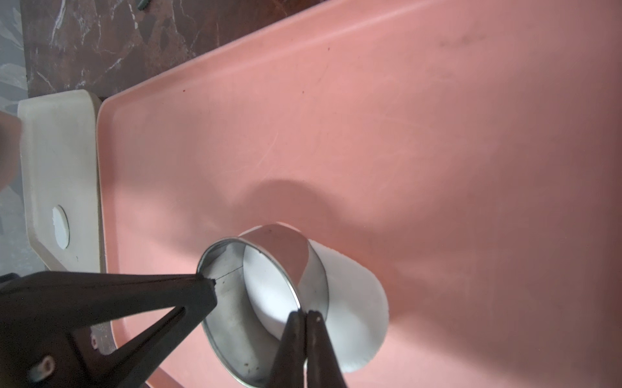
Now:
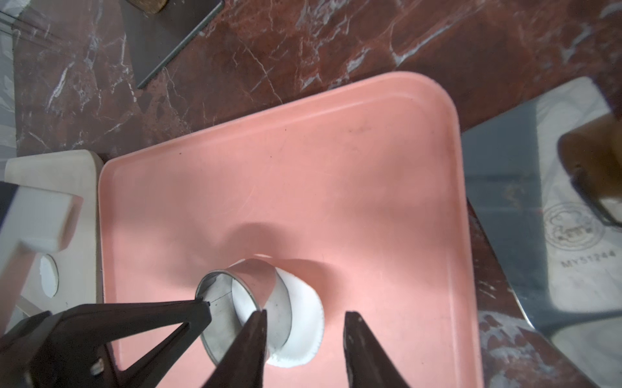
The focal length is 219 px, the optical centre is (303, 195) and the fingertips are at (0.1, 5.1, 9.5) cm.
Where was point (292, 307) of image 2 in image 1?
[330, 292]
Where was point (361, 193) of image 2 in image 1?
[450, 151]
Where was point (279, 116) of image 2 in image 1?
[320, 25]
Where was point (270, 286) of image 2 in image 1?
[301, 263]
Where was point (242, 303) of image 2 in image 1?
[257, 281]
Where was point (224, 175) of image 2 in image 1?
[238, 119]
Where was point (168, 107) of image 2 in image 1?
[174, 34]
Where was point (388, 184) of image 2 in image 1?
[504, 135]
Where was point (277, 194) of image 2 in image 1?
[311, 145]
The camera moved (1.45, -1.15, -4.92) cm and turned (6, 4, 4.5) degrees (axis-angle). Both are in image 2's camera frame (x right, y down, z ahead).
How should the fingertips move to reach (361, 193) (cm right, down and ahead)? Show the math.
Same point in image 1: (450, 151)
Lens distortion: small
Corrected for the turn = (450, 151) rotated by (-6, -4, -4.5) degrees = (424, 166)
Shift in x = 424 - 361 = 63 px
Pixels from centre = 424 - 303 = 121 px
Depth = (focal length * move right - pixels from centre * move ahead) / shift = (219 * 1.45 - 121 * (-4.92)) / 63 = (317.55 - (-595.32)) / 63 = 912.87 / 63 = 14.5 cm
Right of the camera = (x - centre x) * depth / focal length = (361 - 303) * 14.5 / 219 = 3.8 cm
Down from the camera = (y - centre y) * depth / focal length = (193 - 195) * 14.5 / 219 = -0.1 cm
Offset = (right, down, depth) - fingertips = (3.8, -0.1, 14.5) - (0.1, 5.1, 9.5) = (3.7, -5.2, 5.0) cm
Would closing now pinch that exact spot? no
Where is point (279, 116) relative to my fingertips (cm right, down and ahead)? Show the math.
Same point in image 1: (320, 25)
Lens distortion: small
Corrected for the turn = (320, 25) rotated by (-6, -4, -4.5) degrees = (292, 59)
Shift in y = 59 - 116 = -57 px
Pixels from centre = 59 - 195 = -136 px
Depth = (focal length * move down - pixels from centre * move ahead) / shift = (219 * (-1.15) - (-136) * (-4.92)) / (-57) = (-251.85 - 669.12) / (-57) = -920.97 / (-57) = 16.2 cm
Right of the camera ~ -1.8 cm
Down from the camera ~ -5.4 cm
Offset = (right, down, depth) - fingertips = (-1.8, -5.4, 16.2) - (0.1, 5.1, 9.5) = (-1.9, -10.5, 6.7) cm
Would closing now pinch that exact spot? no
